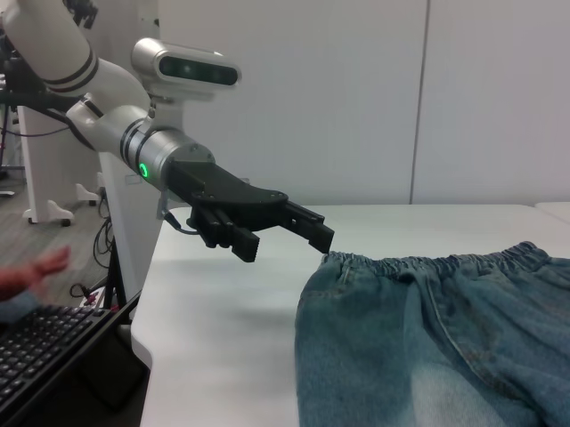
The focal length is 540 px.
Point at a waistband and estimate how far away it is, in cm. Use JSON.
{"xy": [525, 257], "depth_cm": 55.1}
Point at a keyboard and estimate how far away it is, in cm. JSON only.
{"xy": [36, 344], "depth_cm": 77.7}
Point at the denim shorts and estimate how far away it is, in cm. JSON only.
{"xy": [450, 342], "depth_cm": 43.8}
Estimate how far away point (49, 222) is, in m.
3.51
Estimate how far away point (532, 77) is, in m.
0.85
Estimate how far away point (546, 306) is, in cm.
47.6
